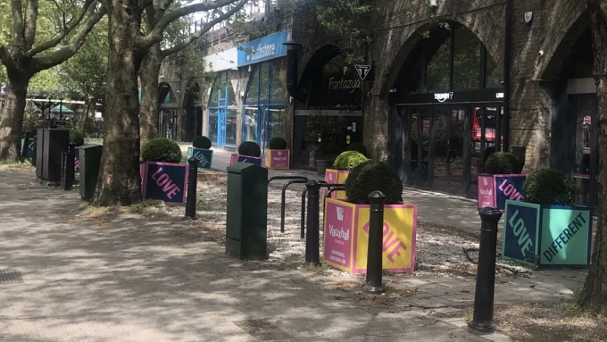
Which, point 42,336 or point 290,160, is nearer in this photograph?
point 42,336

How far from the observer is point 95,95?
1282 inches

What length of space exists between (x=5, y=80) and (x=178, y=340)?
3421cm

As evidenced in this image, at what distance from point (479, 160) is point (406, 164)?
3381 mm

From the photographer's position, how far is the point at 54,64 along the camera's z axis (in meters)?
24.8

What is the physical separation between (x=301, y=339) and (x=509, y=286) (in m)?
2.98

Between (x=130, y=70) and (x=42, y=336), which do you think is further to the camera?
(x=130, y=70)

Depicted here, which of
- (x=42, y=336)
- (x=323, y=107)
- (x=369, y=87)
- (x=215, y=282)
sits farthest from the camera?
(x=323, y=107)

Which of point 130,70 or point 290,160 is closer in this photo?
point 130,70

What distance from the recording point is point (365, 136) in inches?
873

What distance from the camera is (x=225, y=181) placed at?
2103cm

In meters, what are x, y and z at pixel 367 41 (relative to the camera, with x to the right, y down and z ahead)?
(1.75, -3.55, 21.84)

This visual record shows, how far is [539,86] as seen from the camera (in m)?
15.1

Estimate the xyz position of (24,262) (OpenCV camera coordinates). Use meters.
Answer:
(-3.09, 1.01, 9.38)

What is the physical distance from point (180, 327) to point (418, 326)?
6.21ft

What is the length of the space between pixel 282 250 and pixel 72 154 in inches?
374

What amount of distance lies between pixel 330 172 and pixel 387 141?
591 cm

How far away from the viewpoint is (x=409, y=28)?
1967cm

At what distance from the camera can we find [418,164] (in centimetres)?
2030

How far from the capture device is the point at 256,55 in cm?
3130

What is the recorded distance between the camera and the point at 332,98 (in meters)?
25.9

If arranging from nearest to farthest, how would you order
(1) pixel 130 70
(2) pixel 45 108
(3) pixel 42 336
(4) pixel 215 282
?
(3) pixel 42 336
(4) pixel 215 282
(1) pixel 130 70
(2) pixel 45 108

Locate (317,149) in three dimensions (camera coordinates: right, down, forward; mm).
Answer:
(431, -648, 24240)
